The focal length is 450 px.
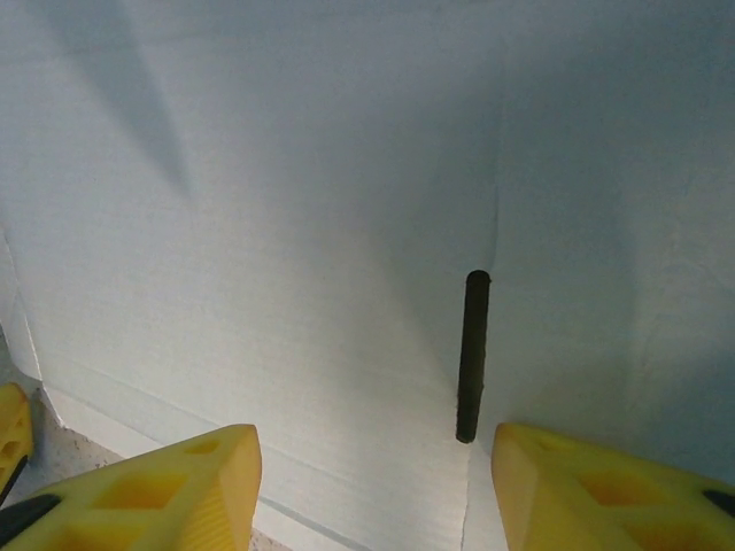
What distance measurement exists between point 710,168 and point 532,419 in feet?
0.172

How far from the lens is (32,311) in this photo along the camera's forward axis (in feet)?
0.616

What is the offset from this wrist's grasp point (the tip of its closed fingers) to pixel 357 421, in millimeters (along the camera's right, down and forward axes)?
(-4, 1, 19)

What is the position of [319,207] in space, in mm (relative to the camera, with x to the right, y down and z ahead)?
(-11, -16, 99)

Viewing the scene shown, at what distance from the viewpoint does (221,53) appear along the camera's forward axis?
10.1cm

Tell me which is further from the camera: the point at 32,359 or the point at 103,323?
the point at 32,359

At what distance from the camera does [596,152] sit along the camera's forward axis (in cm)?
7.0

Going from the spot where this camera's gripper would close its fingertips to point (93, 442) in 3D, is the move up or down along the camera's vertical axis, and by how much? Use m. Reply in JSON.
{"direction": "down", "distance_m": 0.043}

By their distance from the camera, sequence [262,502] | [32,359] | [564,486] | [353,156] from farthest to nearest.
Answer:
[32,359] > [262,502] > [353,156] > [564,486]

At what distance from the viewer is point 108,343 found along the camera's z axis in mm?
164

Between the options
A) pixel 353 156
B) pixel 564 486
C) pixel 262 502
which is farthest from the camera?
pixel 262 502

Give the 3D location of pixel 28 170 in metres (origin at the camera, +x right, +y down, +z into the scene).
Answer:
(-0.121, -0.039, 0.158)

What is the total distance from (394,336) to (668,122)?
62 mm

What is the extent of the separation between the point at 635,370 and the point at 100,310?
165mm

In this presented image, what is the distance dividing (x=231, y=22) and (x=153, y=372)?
11.4 cm

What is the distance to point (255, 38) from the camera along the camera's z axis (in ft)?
0.311

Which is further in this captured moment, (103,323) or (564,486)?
(103,323)

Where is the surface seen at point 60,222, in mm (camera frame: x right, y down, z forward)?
(-109, -20, 157)

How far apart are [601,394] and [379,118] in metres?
0.065

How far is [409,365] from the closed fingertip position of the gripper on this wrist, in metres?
0.018

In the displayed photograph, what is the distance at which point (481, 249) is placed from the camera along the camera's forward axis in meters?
0.083

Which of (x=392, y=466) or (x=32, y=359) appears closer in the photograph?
(x=392, y=466)

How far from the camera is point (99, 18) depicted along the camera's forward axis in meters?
0.118

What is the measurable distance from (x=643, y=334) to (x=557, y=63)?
0.046m

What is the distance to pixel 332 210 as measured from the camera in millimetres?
97

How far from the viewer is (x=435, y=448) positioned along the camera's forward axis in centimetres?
10.1

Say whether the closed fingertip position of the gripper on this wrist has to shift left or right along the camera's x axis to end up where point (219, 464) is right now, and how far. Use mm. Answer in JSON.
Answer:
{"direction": "left", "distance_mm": 26}
